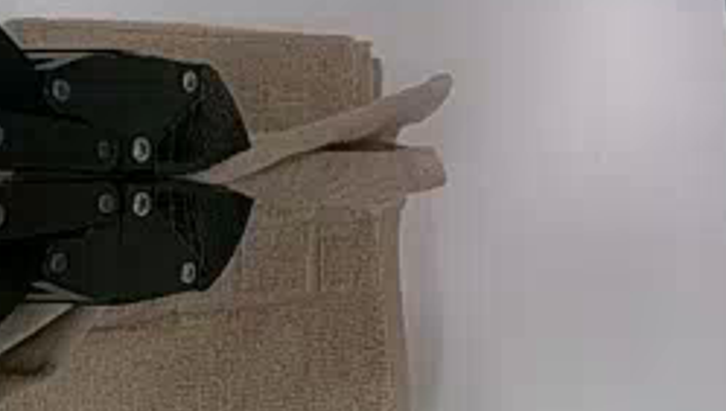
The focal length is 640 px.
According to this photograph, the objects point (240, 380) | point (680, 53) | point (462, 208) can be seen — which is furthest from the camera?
point (680, 53)

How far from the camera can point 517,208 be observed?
354 millimetres

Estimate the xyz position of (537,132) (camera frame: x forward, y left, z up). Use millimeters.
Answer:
(374, -107, 44)

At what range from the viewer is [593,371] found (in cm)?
33.1

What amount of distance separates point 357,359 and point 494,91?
18.3cm

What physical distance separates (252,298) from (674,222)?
25.8 cm

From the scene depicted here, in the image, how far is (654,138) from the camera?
391mm

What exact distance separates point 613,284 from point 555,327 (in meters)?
0.05

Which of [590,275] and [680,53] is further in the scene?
[680,53]

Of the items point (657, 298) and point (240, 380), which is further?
point (657, 298)

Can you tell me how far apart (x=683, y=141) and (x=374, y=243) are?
238 mm

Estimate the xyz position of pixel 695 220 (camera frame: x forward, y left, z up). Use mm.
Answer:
(376, -211, -10)

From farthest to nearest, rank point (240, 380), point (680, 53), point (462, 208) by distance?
point (680, 53)
point (462, 208)
point (240, 380)

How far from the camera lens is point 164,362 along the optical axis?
0.27 meters

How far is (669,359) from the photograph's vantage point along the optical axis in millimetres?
342

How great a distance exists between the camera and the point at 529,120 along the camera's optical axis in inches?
14.76

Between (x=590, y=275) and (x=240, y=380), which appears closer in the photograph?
(x=240, y=380)

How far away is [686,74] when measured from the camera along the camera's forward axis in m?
0.41

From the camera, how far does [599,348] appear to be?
33.6cm

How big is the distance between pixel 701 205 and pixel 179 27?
12.69 inches

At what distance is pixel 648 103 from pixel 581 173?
8.2 centimetres

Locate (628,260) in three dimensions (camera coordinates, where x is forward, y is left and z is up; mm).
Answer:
(357, -157, -33)

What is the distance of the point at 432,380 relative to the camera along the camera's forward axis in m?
0.31
